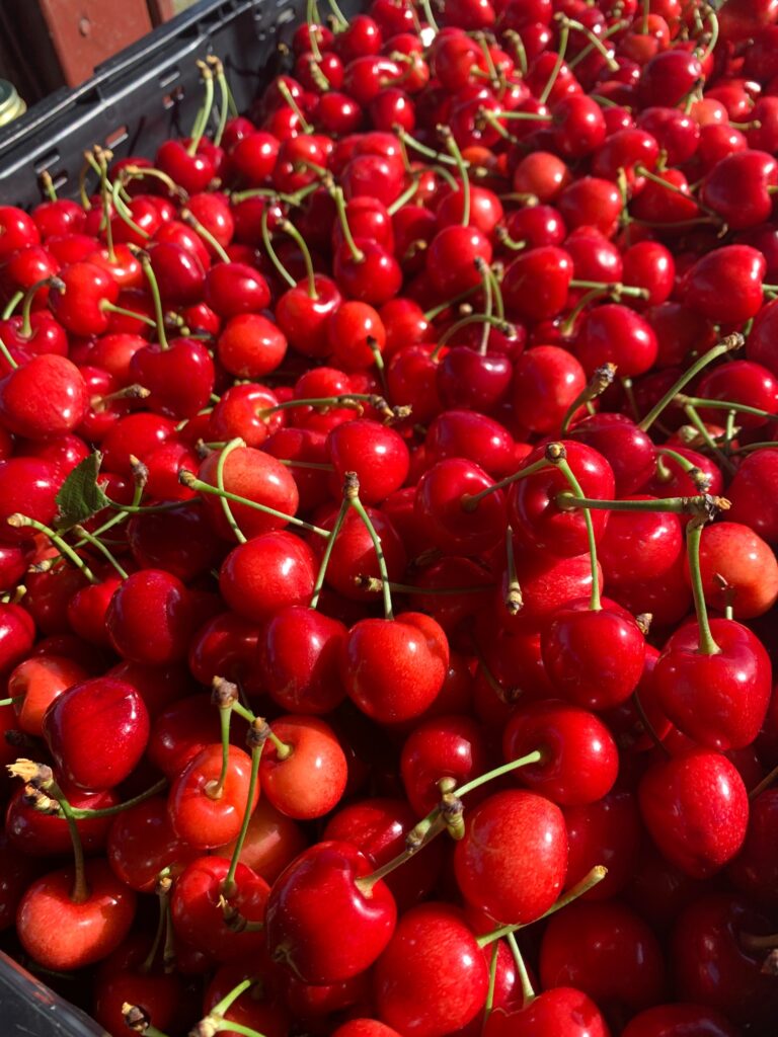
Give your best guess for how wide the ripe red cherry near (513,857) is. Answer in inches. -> From the image, the width of the ripe red cherry near (513,857) is estimated at 0.8 inches.
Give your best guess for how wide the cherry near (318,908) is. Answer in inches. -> From the image, the width of the cherry near (318,908) is estimated at 0.9 inches.
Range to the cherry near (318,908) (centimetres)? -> In camera coordinates, the cherry near (318,908) has a depth of 17.8 centimetres.
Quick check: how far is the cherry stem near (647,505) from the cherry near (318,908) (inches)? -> A straight line from the cherry stem near (647,505) to the cherry near (318,908) would be 3.5 inches long.
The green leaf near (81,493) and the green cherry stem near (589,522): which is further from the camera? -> Of the two, the green leaf near (81,493) and the green cherry stem near (589,522), the farther is the green leaf.
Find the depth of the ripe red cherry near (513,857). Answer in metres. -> The distance between the lens and the ripe red cherry near (513,857) is 0.184 metres.
